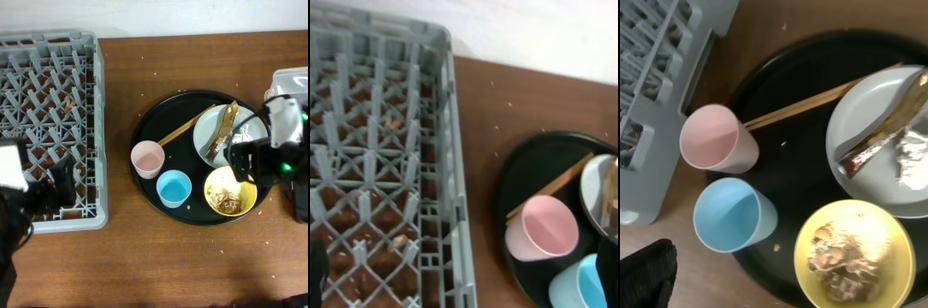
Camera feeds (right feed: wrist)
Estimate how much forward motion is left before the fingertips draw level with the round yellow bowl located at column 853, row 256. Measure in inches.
Roughly 6.4 in.

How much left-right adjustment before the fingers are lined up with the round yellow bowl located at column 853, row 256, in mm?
Maybe 52 mm right.

